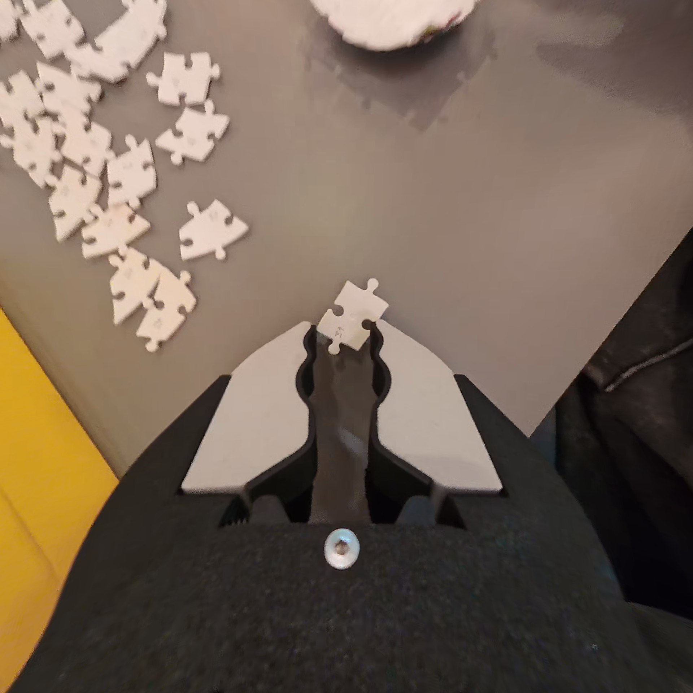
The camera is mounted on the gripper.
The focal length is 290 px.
The yellow box located at (37, 450) has a depth from the camera of 0.134 meters.
Pixel (318, 173) lies at a distance from the yellow box located at (37, 450) of about 0.195 meters.
The estimated depth of pixel (443, 356) from the camera is 0.157 meters.
Measured point to point, pixel (170, 618) and pixel (35, 340) are 0.204 meters apart.
